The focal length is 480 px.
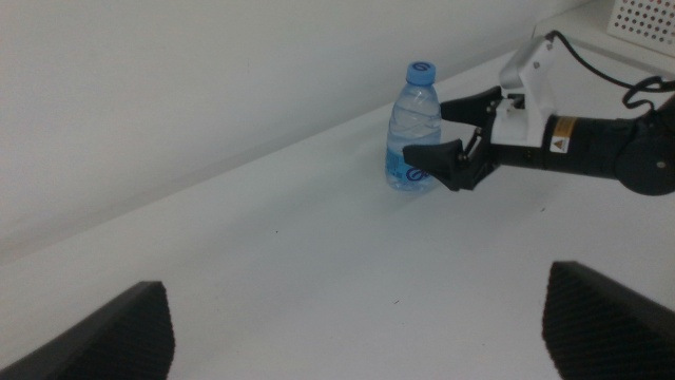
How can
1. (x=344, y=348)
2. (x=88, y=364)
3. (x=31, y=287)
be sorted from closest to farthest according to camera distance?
(x=88, y=364) → (x=344, y=348) → (x=31, y=287)

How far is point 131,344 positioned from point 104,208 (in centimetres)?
60.7

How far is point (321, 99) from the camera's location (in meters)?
0.750

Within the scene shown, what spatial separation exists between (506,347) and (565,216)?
206 mm

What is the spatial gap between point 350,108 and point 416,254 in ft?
1.105

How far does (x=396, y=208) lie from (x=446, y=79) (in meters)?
0.322

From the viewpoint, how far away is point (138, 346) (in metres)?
0.102

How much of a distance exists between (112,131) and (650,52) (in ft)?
3.116

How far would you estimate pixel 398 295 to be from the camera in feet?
1.665

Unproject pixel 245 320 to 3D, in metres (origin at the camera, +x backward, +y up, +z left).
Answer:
(-0.490, -0.131, 0.100)

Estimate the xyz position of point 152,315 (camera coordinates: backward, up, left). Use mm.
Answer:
(-109, -28, 43)

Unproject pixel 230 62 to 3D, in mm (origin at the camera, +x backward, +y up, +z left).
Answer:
(-627, 170, 147)

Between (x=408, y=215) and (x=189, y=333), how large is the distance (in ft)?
0.928

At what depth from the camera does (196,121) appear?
0.648 metres

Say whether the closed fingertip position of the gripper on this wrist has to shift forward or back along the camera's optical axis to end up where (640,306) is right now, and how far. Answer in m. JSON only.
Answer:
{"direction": "back", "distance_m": 0.029}

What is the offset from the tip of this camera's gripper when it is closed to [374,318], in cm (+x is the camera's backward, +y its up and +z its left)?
(-36.9, -10.0, -2.9)

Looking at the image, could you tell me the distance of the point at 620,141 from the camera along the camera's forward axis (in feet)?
1.365

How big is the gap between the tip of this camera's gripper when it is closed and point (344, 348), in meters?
0.367

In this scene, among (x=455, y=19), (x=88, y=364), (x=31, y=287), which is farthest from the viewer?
(x=455, y=19)

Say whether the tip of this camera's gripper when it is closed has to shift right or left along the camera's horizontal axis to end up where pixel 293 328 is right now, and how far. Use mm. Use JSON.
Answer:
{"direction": "left", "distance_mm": 53}

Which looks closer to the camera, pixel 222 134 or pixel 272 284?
pixel 272 284

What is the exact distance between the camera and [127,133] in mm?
600

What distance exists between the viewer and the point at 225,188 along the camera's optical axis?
2.092 feet

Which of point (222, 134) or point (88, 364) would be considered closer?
point (88, 364)

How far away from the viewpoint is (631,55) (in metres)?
0.909

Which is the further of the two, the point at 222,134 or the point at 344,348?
the point at 222,134

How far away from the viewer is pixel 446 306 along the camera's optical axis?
1.623 ft
